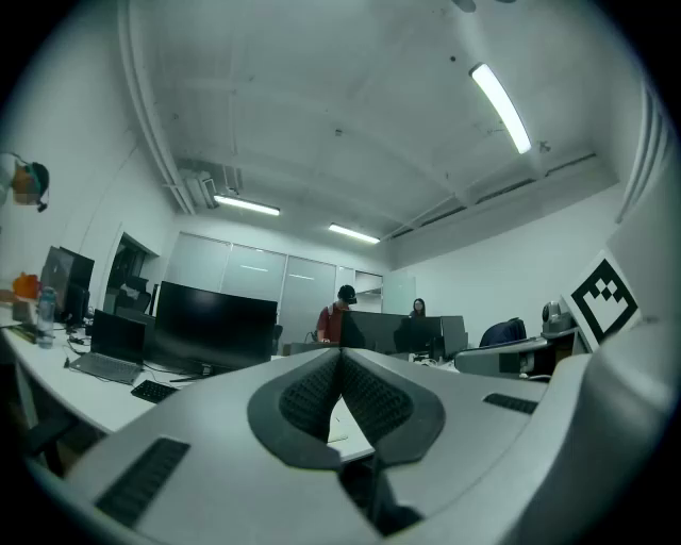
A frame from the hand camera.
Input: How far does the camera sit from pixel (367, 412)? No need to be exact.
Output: 3 inches or so.
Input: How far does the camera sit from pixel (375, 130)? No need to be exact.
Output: 79 inches or so.
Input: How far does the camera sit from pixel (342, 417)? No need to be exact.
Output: 21 inches or so.
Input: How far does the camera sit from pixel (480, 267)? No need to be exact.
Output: 109 inches or so.
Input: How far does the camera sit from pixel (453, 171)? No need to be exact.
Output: 98 inches or so.
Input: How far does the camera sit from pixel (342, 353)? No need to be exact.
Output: 4 inches or so.
